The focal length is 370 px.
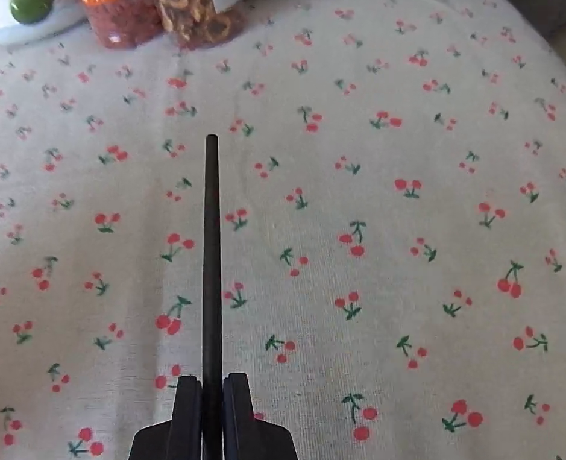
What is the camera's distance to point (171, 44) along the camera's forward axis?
0.936 ft

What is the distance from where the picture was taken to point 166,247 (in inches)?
7.90

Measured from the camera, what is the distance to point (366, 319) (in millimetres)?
177

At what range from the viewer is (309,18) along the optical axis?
29.0cm

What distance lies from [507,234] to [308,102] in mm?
127

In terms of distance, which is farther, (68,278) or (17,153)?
(17,153)

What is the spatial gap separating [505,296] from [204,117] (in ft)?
0.589

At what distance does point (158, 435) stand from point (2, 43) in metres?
0.359

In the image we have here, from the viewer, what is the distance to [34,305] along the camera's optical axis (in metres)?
0.187

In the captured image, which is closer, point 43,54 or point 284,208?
point 284,208

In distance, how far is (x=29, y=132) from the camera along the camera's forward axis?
250 mm

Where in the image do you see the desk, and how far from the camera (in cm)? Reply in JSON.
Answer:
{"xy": [421, 151], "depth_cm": 22.2}

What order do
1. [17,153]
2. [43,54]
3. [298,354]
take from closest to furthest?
[298,354] → [17,153] → [43,54]

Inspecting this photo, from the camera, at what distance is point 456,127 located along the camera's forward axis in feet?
0.755

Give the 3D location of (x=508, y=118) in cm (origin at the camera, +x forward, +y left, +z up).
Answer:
(23.3, -13.4, 6.6)

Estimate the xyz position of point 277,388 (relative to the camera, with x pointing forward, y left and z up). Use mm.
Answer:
(164, 1, -60)

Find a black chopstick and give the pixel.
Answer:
(210, 254)

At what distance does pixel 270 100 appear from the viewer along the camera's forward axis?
0.247 meters

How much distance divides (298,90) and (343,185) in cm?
7.2
